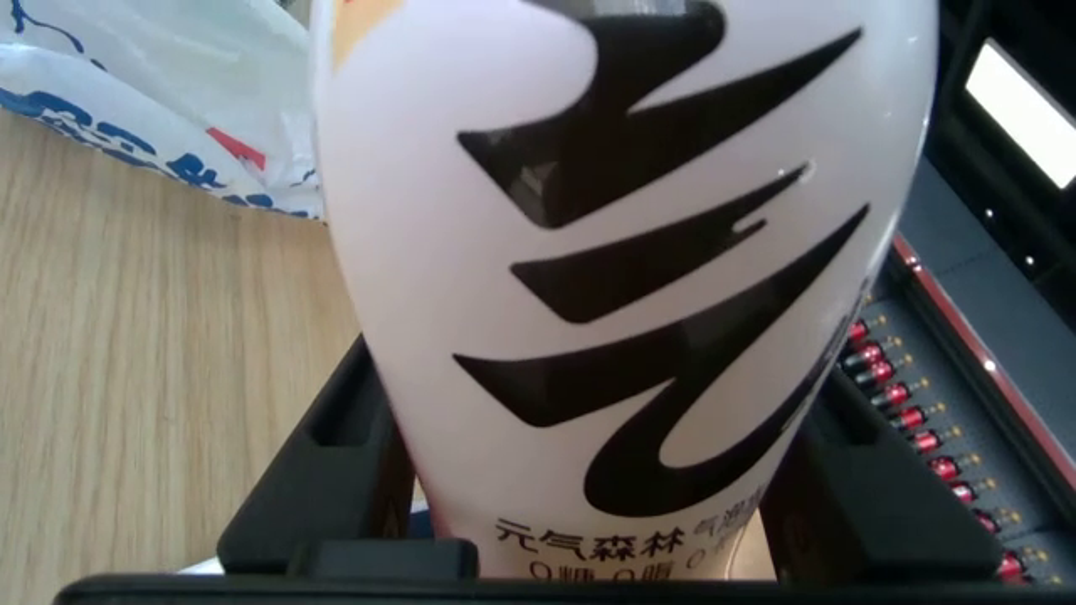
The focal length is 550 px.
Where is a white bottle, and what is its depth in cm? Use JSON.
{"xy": [617, 168], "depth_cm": 5.0}
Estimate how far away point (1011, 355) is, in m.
2.269
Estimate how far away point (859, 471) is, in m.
0.074
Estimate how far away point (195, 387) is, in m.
0.188
